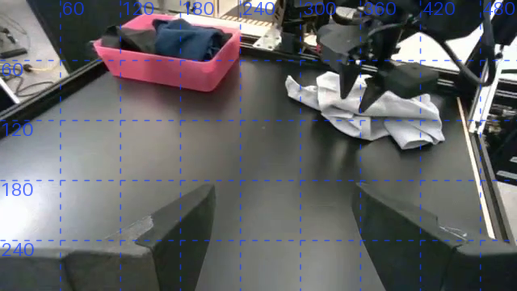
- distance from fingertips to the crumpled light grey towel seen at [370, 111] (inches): 14.1
